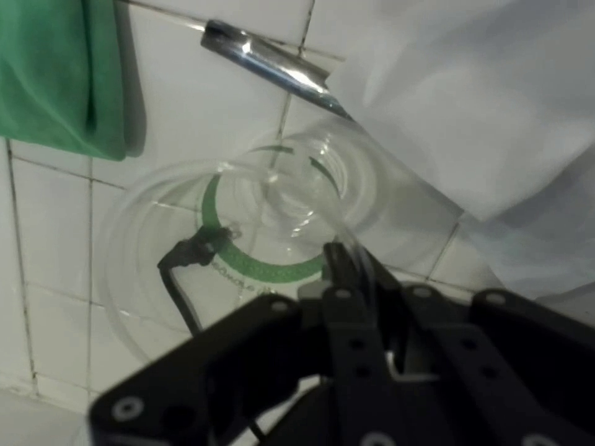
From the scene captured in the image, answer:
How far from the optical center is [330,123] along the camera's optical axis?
24.3 cm

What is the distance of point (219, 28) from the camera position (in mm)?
226

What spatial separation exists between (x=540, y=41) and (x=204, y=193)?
0.569 ft

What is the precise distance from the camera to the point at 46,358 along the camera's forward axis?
0.394 m

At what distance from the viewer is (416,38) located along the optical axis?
0.212 metres

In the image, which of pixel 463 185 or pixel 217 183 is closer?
pixel 463 185

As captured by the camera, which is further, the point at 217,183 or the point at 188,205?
the point at 188,205

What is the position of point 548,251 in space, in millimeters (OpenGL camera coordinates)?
(127, -15, -240)

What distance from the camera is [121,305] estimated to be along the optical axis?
1.116 feet

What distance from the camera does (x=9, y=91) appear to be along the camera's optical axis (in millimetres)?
241

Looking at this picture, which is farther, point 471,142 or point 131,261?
point 131,261

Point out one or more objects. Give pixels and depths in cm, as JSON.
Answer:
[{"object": "green cloth", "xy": [26, 81], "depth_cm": 22.7}]

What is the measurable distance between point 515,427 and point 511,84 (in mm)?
174

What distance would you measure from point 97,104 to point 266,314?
18.0 centimetres

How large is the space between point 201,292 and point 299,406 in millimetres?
244

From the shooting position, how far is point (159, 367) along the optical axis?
3.72 inches

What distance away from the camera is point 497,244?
243mm

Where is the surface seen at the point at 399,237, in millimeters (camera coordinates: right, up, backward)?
(61, -9, -277)
